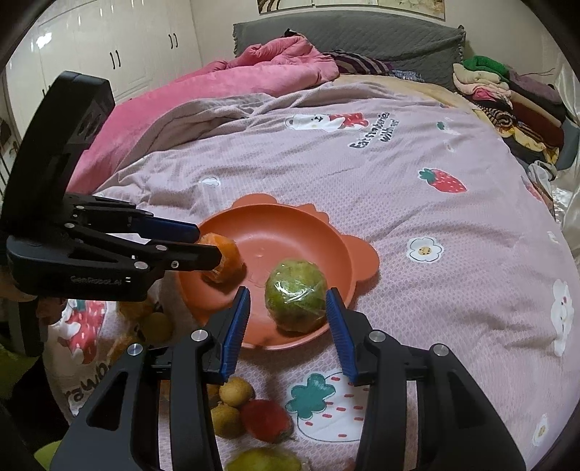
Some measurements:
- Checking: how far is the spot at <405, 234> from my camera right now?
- Its depth is about 7.5 in.
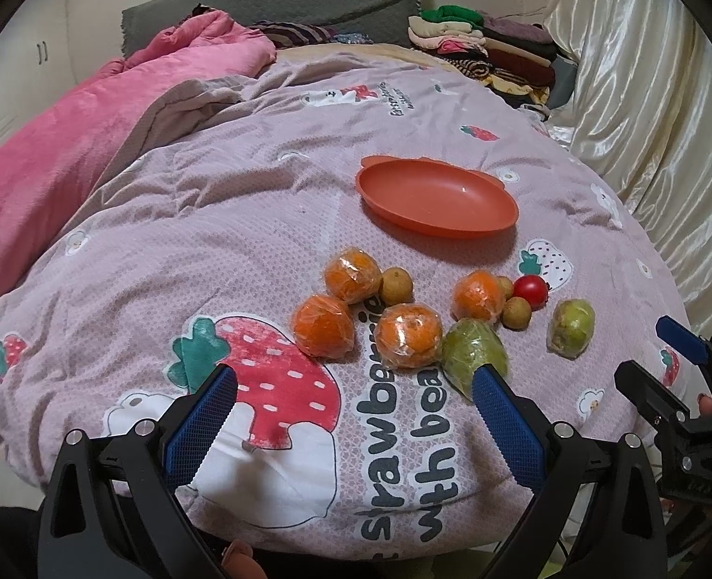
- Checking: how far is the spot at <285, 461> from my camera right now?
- Its depth is about 5.0 in.
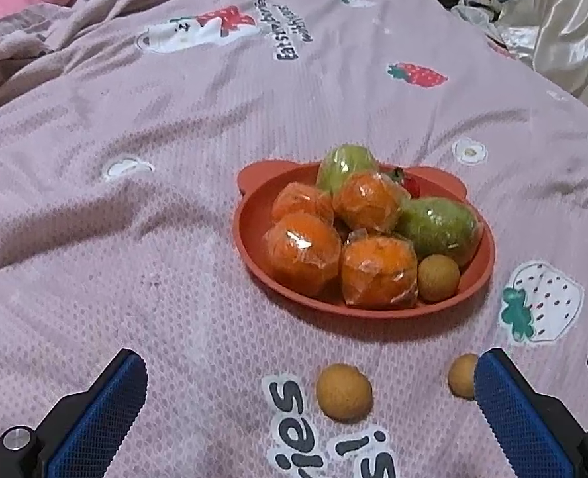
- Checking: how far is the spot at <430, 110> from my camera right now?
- Its depth is about 14.0 in.
